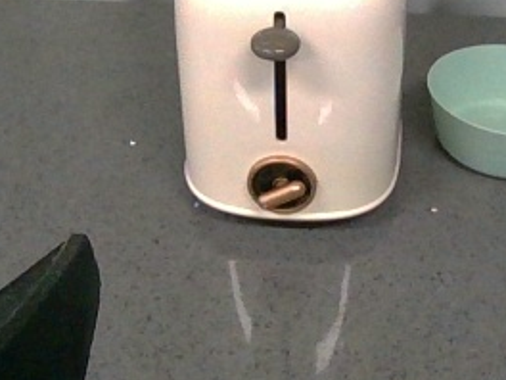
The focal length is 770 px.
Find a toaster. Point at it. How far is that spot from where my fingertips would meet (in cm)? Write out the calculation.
Where the fingertips would meet: at (394, 268), depth ≈ 10.2 cm
Toaster: at (292, 29), depth ≈ 38.8 cm
Ahead = object depth − fingertip depth = 38.8 − 10.2 = 28.6 cm
Right of the fingertips ≈ -2.6 cm
Down from the fingertips ≈ -6.0 cm
Straight-line distance = √(ahead² + right² + down²) = √(28.6² + (-2.6)² + (-6.0)²) = 29.3 cm
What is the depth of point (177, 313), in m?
0.410
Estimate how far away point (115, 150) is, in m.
0.538
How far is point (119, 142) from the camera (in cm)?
54.5
